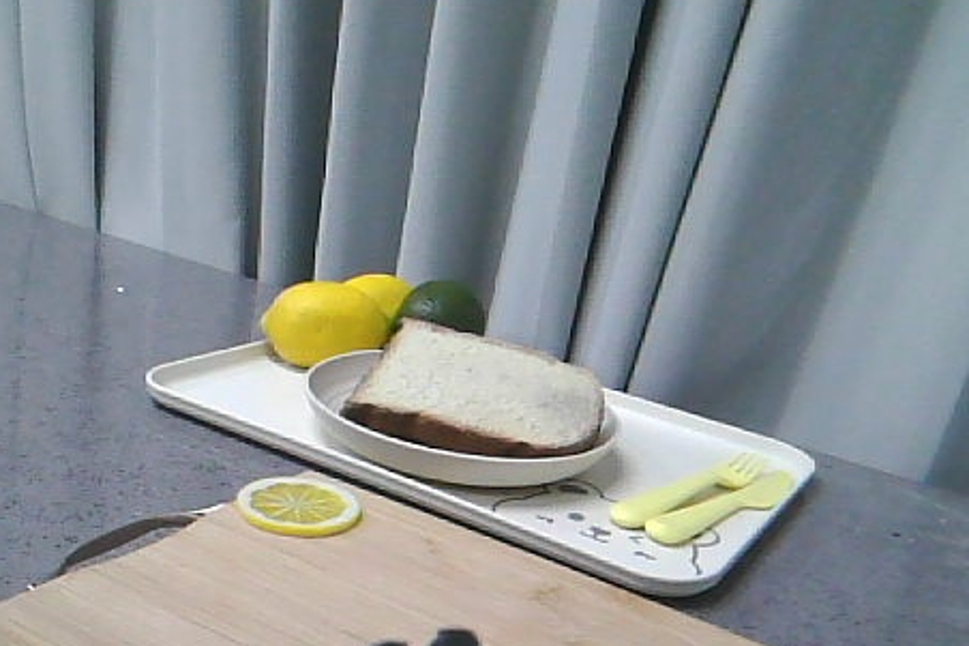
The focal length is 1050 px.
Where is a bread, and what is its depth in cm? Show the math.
Location: (446, 389)
Opposite edges: (371, 369), (598, 427)
Apparent size = sqrt((598 - 371)^2 + (427 - 369)^2) = 234 px
Real size: about 13.5 cm
Depth = focal length * real size / apparent size = 1050 * 13.5 / 234 = 60.6 cm
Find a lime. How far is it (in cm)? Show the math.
Location: (451, 303)
Opposite edges: (404, 301), (483, 309)
Apparent size = sqrt((483 - 404)^2 + (309 - 301)^2) = 79 px
Real size: about 5.8 cm
Depth = focal length * real size / apparent size = 1050 * 5.8 / 79 = 77.1 cm
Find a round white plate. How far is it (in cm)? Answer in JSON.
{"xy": [331, 378], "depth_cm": 68.0}
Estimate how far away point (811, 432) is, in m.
0.808
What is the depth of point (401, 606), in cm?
43.2
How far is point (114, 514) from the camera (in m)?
0.515
